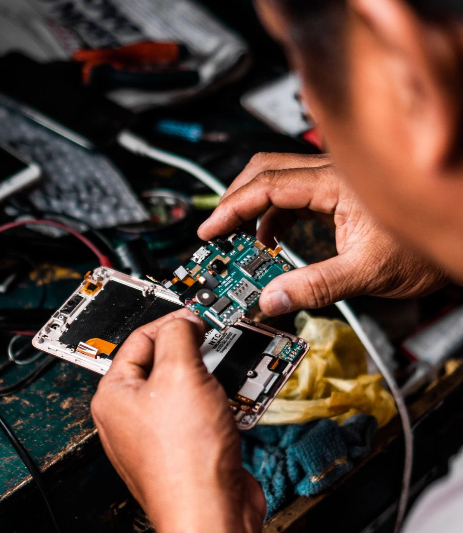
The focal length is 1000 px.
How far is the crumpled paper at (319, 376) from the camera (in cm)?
71.2
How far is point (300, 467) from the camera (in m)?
0.660
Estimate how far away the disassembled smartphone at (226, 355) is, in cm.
62.5
